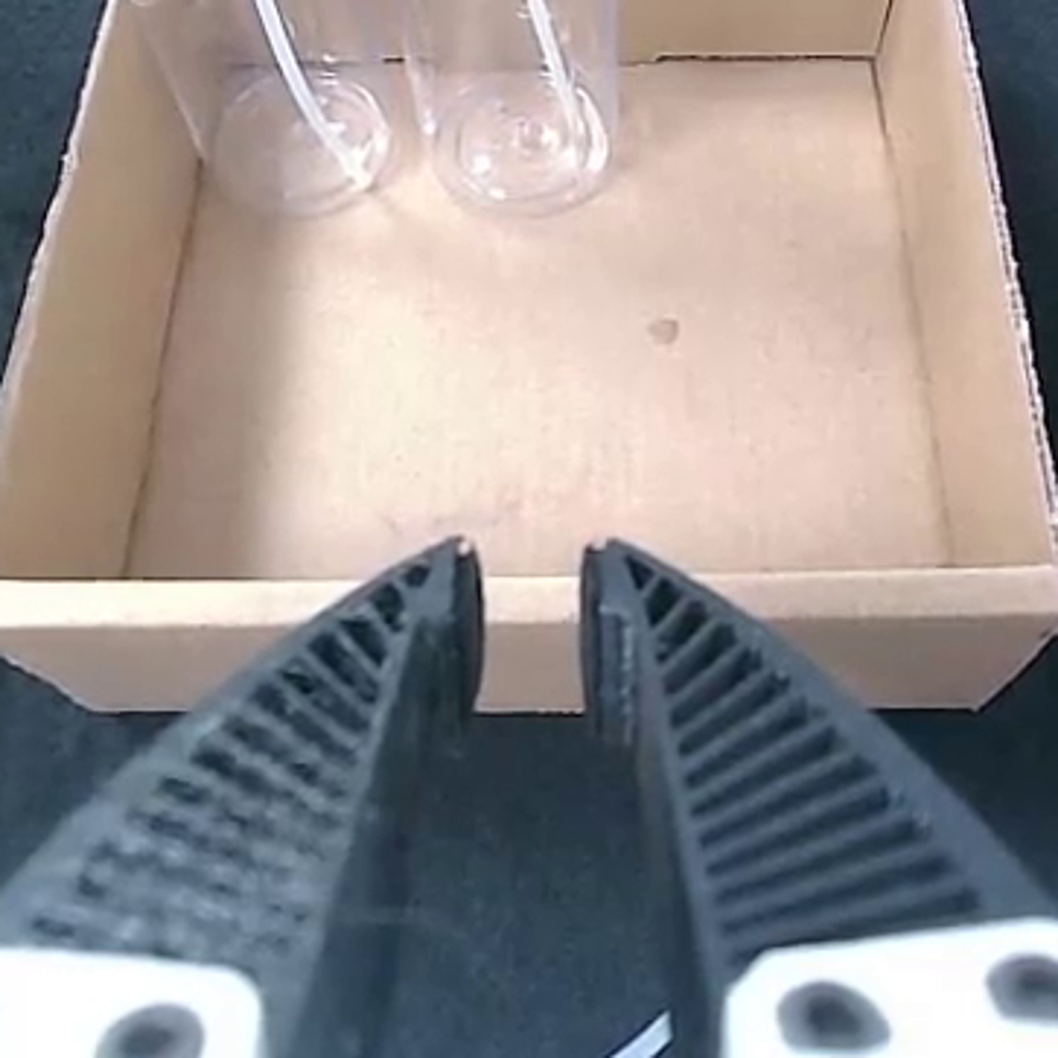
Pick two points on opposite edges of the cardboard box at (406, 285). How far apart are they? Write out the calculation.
Actual span ≈ 16.5 cm
Opposite edges: (31, 288), (1016, 281)
Span in the image = √((1016 - 31)² + (288 - 281)²) = 985 px
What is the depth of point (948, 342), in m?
0.245
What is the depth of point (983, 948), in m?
0.081
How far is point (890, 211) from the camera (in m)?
0.280
